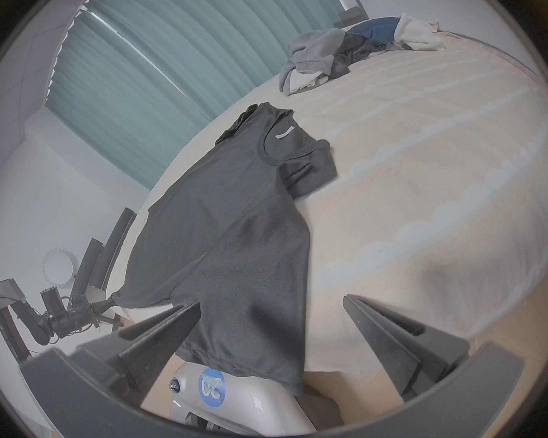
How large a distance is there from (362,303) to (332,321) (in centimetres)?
2.4

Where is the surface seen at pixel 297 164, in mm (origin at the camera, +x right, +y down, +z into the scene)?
(25, -57, 159)

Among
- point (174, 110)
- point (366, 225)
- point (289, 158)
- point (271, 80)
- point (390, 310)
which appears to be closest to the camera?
point (390, 310)

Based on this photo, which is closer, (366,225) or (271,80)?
(366,225)

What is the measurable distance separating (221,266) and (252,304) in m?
0.052

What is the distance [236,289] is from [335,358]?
8.9cm

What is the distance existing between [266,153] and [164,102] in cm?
185.5

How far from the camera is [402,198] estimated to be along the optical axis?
0.093m

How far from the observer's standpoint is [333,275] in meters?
0.097

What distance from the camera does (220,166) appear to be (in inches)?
12.25

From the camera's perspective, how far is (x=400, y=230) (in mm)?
84

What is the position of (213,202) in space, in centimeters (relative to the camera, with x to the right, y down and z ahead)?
(-9.8, -2.7, 24.3)

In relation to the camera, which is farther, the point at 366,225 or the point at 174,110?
the point at 174,110

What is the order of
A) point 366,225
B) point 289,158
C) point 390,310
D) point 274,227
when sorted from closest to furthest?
point 390,310, point 366,225, point 274,227, point 289,158

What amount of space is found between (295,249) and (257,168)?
5.56 inches

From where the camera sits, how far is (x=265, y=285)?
113 millimetres

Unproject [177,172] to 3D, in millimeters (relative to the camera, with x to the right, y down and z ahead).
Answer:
(-441, -216, 629)

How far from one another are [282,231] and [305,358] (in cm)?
9.6

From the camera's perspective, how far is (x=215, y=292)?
5.17 inches

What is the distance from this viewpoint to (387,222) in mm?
93

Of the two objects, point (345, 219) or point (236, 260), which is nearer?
point (345, 219)

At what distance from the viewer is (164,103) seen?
3.911ft

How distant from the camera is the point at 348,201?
119 millimetres
